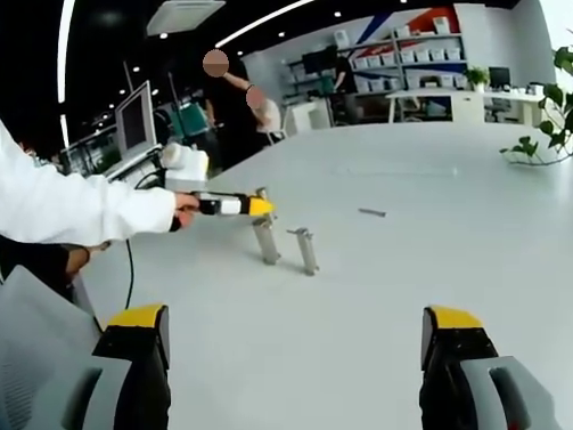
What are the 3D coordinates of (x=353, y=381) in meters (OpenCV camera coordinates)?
(0.055, 0.137, 0.158)

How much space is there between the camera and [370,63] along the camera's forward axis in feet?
15.06

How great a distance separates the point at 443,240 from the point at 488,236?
0.07m

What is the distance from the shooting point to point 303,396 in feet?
0.51

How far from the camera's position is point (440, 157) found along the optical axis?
501 mm

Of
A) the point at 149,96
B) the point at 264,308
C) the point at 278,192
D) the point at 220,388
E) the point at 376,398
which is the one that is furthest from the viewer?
the point at 149,96

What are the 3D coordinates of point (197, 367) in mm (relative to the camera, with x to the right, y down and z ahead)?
(-88, 155, 197)

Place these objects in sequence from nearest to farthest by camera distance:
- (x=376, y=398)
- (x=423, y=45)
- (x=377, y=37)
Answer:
(x=376, y=398) → (x=423, y=45) → (x=377, y=37)

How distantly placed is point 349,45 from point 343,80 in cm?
206.4

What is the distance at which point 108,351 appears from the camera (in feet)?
0.26

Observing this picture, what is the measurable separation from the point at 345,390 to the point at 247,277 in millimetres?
196

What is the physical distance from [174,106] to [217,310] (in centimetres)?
192.9

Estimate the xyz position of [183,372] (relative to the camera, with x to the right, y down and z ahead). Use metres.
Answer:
(-0.103, 0.162, 0.192)

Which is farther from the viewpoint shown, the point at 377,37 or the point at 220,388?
the point at 377,37

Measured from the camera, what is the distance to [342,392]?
0.497 ft

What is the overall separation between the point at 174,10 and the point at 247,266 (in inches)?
133.91

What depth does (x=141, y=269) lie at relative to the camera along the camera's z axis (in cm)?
38.7

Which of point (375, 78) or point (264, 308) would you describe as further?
point (375, 78)

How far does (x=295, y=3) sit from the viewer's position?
3.23 meters

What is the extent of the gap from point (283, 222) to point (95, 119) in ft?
17.83

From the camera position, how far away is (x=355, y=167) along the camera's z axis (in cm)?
57.4

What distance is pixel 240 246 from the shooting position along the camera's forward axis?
383 millimetres

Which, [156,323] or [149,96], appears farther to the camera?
[149,96]
